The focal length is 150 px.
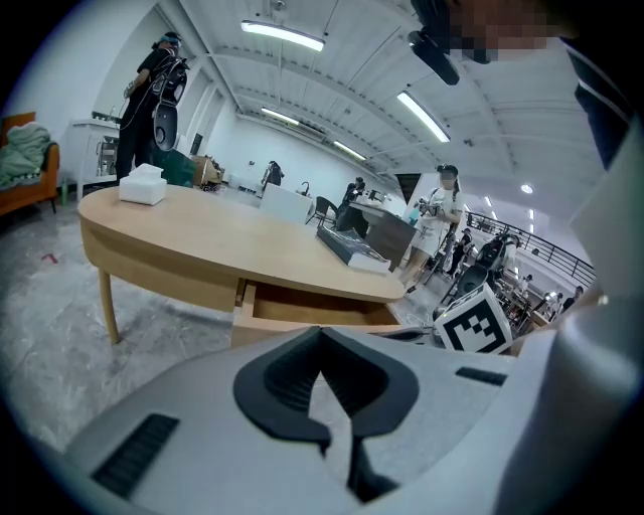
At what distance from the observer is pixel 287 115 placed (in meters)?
3.548

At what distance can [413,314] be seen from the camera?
1.398 meters

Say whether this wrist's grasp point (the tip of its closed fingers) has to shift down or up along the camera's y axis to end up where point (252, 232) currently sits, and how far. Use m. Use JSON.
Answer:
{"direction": "up", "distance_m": 0.107}

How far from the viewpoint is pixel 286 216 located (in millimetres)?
2348

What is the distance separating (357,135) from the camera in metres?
3.737

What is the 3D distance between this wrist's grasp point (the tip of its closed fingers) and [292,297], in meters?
0.258

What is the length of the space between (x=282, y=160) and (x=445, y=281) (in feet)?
17.213

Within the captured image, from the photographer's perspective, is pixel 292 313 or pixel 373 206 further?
pixel 373 206

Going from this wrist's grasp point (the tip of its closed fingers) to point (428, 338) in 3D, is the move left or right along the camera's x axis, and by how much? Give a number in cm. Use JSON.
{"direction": "right", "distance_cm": 14.0}

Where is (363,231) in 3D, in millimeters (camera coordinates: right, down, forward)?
(624, -313, 2048)

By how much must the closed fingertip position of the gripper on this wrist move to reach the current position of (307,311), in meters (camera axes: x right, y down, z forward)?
(-0.033, 0.076, 0.223)

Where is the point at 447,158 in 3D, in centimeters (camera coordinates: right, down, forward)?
(304.8, -228.0, 260.9)

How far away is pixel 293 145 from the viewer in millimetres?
3998

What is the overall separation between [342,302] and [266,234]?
0.279m

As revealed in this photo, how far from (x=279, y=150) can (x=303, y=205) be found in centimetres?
305.2

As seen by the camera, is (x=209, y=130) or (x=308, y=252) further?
(x=209, y=130)

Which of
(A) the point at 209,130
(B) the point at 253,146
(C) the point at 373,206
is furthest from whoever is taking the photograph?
(B) the point at 253,146

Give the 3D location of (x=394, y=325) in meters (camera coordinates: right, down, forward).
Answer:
(0.164, 0.153, 0.290)

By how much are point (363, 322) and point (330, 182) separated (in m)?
4.861

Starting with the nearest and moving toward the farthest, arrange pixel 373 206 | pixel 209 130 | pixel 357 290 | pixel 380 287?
pixel 357 290 → pixel 380 287 → pixel 373 206 → pixel 209 130

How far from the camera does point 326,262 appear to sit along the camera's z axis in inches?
15.10

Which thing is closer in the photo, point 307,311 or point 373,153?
point 307,311

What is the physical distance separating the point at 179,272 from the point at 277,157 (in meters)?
4.977

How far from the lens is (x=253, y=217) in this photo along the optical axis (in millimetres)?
484

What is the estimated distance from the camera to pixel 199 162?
259.4cm

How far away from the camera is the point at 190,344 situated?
406 mm

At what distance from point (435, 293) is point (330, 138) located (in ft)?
16.316
